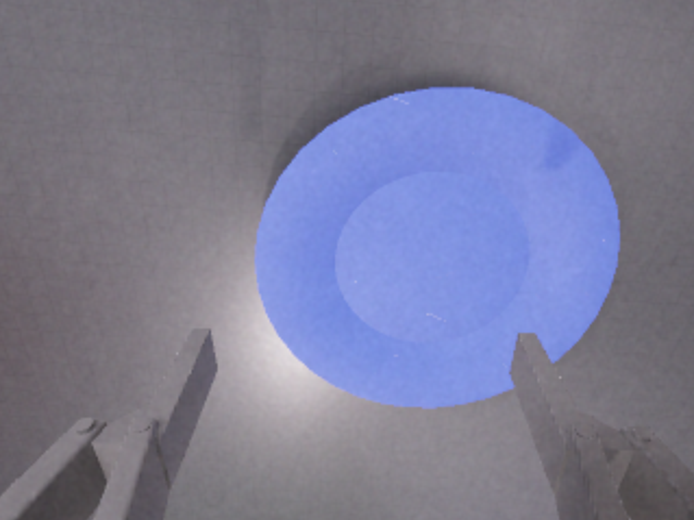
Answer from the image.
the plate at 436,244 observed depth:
9.2in
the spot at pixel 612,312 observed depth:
9.9in
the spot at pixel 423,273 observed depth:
9.5in
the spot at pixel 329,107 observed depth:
8.3in
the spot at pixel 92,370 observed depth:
11.1in
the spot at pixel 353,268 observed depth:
9.5in
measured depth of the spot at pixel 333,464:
12.3in
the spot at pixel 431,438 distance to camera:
11.8in
